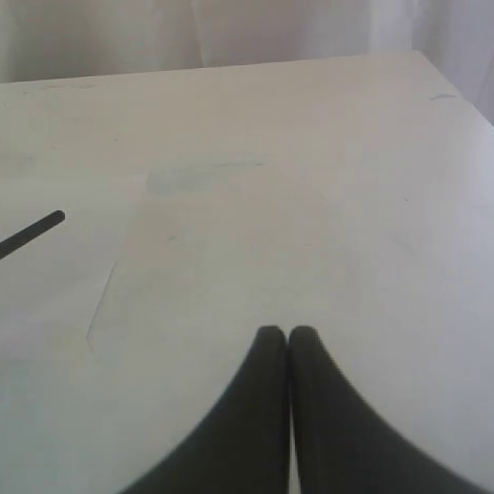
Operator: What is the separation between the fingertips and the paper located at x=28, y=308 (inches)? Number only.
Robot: 11.3
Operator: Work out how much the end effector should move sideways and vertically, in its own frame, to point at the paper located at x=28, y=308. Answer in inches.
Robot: left 6.6; down 3.9
